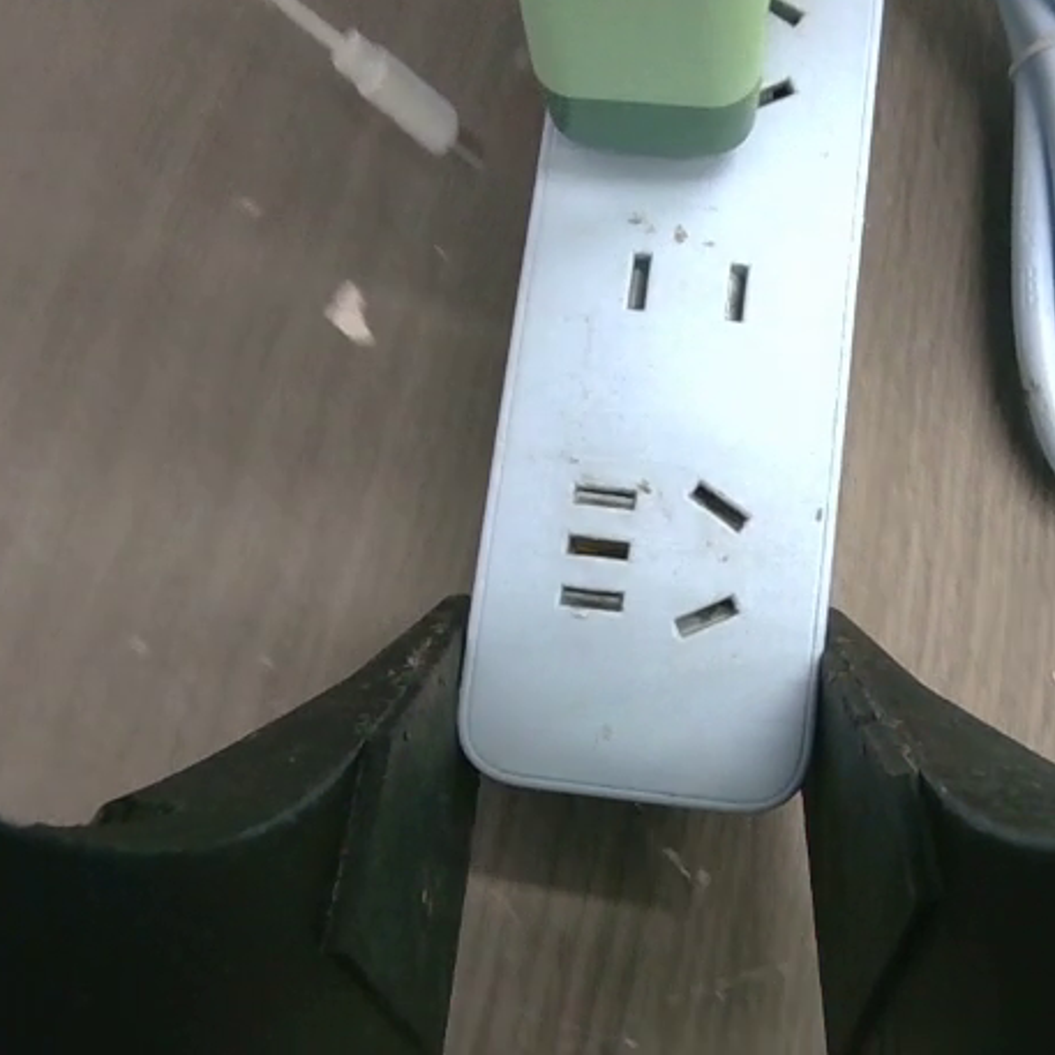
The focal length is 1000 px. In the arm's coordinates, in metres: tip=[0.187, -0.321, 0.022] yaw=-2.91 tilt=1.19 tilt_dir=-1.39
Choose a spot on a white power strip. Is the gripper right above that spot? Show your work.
White power strip: at (649, 610)
Where the gripper would land: (636, 626)
Error right in the image ≈ -0.002 m
Error up in the image ≈ -0.003 m
Image right, in the arm's axes = (cos(yaw), sin(yaw)) = (cos(-2.91), sin(-2.91)) = (-0.973, -0.230)
Image up, in the arm's axes = (-sin(yaw), cos(yaw)) = (0.230, -0.973)
Move = error right × image right + error up × image up = -0.002 × (-0.973, -0.230) + (-0.003) × (0.230, -0.973) = (0.001, 0.003) m
Target = tip + move = (0.187, -0.321) + (0.001, 0.003) = (0.188, -0.318) m
Distance to move = √(0.001² + 0.003²) = 0.003 m
Lined up (within 0.02 m)? 0.003 < 0.02, so yes
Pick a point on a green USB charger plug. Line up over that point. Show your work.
Green USB charger plug: at (642, 15)
Where the gripper would land: (636, 626)
Error right in the image ≈ -0.006 m
Error up in the image ≈ 0.053 m
Image right, in the arm's axes = (cos(yaw), sin(yaw)) = (cos(-2.91), sin(-2.91)) = (-0.973, -0.230)
Image up, in the arm's axes = (-sin(yaw), cos(yaw)) = (0.230, -0.973)
Move = error right × image right + error up × image up = -0.006 × (-0.973, -0.230) + 0.053 × (0.230, -0.973) = (0.018, -0.050) m
Target = tip + move = (0.187, -0.321) + (0.018, -0.050) = (0.205, -0.371) m
Distance to move = √(0.018² + (-0.050)²) = 0.053 m
Lined up to begin with (within 0.02 m)? 0.053 ≥ 0.02, so no
